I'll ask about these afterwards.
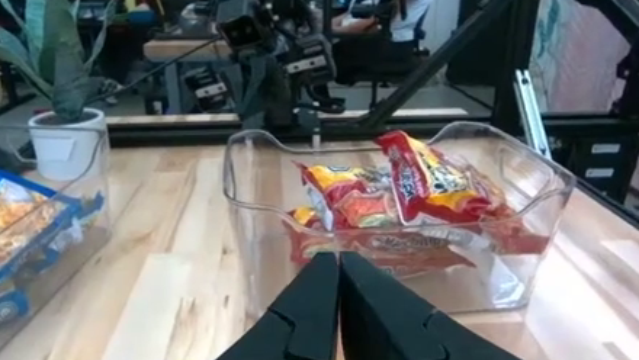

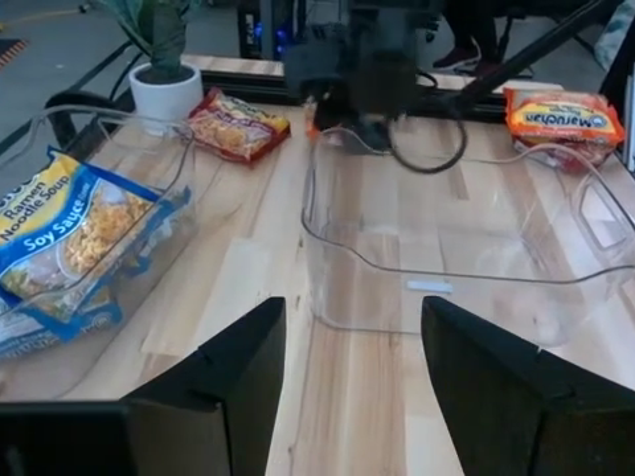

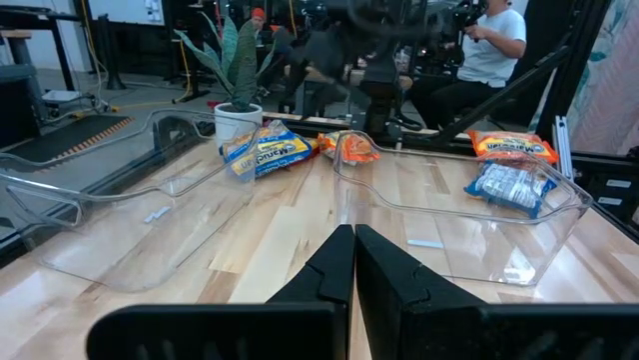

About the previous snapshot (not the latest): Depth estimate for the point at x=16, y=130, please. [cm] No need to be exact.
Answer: approximately 213 centimetres
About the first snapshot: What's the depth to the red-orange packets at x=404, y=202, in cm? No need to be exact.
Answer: approximately 35 centimetres
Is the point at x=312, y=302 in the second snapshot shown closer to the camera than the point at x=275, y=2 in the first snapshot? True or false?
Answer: true
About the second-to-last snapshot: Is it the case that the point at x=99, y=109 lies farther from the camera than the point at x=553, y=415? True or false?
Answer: true
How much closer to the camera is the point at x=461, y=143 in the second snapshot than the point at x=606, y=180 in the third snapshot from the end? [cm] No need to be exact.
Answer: 24 centimetres
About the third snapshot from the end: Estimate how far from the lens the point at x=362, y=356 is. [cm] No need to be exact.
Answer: approximately 8 centimetres
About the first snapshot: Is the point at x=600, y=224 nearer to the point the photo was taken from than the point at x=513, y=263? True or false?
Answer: false
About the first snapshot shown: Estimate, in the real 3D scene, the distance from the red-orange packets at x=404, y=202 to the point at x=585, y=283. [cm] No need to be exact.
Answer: approximately 20 centimetres
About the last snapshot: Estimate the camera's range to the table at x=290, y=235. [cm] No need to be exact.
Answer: approximately 42 centimetres
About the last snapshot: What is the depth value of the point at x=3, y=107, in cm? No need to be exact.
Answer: approximately 239 centimetres
